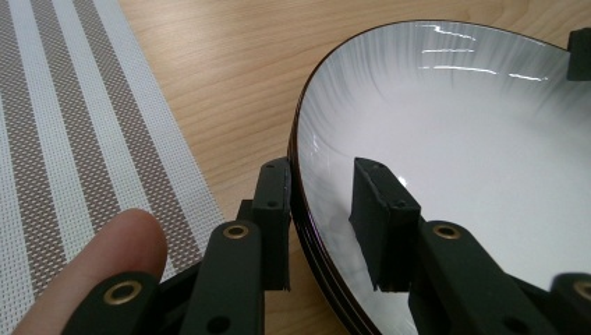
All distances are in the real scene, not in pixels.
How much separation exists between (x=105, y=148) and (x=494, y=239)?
0.612 feet

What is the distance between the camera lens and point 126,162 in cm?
13.9

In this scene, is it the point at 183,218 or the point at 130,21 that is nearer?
the point at 183,218

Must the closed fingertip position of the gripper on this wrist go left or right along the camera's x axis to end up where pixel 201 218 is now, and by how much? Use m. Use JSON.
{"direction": "left", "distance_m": 0.051}

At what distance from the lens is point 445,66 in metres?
0.17

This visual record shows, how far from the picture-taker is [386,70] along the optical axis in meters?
0.16

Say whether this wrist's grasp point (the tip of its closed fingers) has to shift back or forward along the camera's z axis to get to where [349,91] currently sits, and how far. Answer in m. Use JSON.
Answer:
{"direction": "forward", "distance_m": 0.033}

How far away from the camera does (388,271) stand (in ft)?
0.24

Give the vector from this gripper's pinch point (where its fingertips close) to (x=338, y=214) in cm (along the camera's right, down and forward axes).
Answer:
(0.6, 1.1, 0.1)

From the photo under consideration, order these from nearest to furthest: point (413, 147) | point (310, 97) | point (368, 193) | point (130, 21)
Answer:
point (368, 193) < point (310, 97) < point (413, 147) < point (130, 21)

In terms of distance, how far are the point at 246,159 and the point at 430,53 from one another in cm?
11.5

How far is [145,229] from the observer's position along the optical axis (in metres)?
0.07

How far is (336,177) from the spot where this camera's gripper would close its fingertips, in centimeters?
1.6

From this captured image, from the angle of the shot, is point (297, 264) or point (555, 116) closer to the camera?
point (297, 264)

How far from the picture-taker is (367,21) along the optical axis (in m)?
0.24

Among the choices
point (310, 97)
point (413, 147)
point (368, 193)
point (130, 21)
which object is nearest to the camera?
point (368, 193)

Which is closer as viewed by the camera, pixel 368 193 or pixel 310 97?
pixel 368 193

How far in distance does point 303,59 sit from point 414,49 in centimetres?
7.2

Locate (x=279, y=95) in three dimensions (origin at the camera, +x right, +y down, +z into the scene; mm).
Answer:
(-9, -42, 179)

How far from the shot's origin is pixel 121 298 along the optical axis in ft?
0.17

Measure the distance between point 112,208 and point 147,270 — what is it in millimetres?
71

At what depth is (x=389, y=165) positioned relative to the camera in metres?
0.15

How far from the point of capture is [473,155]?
16.7cm

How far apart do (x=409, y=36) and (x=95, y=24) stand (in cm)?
18.8

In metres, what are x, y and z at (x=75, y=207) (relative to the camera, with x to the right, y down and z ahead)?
(-0.091, 0.017, 0.124)

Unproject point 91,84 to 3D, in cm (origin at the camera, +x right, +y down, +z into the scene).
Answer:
(-10.9, -4.4, 16.1)

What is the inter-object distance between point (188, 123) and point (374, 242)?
0.385ft
